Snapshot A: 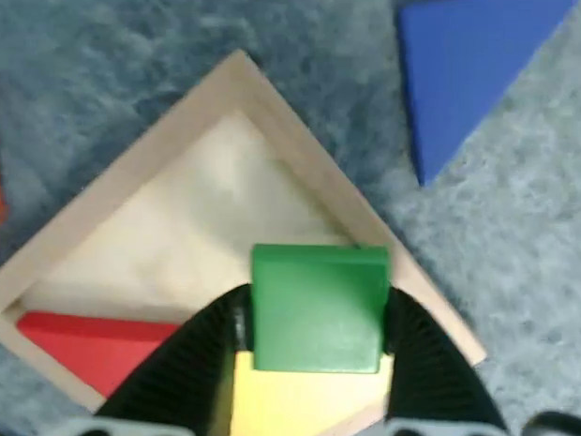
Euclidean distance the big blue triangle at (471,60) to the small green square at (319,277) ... 67 millimeters.
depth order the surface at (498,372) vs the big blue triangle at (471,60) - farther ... The surface at (498,372).
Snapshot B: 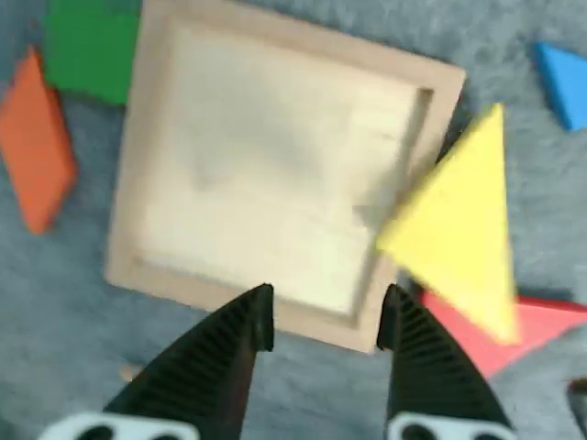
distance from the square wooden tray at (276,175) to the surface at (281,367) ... 91 millimeters.
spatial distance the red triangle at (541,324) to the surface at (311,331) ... 94 millimeters.
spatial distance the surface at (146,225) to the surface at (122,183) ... 20 millimeters.
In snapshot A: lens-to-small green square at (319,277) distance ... 111 millimeters.
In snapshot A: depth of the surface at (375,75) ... 116 millimeters.
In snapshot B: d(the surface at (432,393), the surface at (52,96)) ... 174 millimeters.
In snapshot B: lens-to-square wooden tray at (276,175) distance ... 172 millimeters.
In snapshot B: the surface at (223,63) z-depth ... 163 millimeters.
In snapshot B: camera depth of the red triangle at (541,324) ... 169 millimeters.
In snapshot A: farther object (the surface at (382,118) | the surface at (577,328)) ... The surface at (577,328).
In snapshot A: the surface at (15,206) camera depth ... 133 millimeters.
